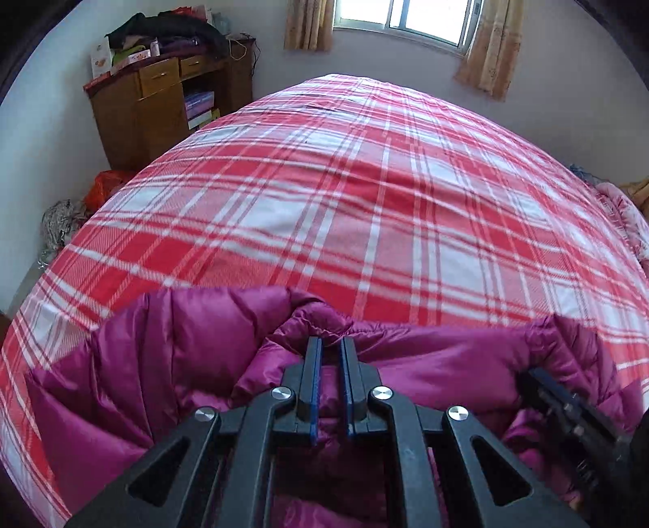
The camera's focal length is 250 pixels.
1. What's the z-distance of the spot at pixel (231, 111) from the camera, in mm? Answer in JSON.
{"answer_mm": 1432}
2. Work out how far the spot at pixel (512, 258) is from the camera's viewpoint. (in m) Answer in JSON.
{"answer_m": 0.197}
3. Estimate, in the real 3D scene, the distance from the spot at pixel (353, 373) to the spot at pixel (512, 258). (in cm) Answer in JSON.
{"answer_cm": 21.1}
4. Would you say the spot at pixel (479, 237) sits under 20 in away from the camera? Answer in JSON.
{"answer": true}
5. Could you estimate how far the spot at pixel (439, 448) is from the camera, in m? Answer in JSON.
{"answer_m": 0.061}
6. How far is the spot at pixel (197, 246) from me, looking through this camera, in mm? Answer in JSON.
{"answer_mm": 162}
